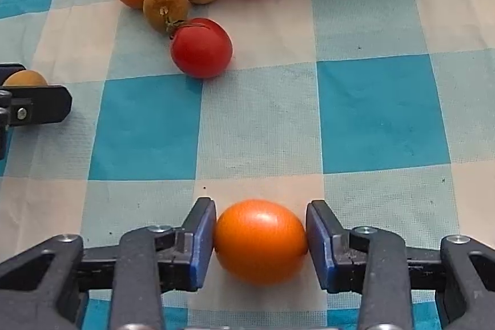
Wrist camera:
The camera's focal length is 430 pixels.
Is it true that the small orange at (260,241) is closer to the camera than the cherry tomato at (200,47)?
yes
Moving straight from the camera at a steady speed, which of the cherry tomato at (200,47) or the small orange at (260,241) would be reached sooner?
the small orange
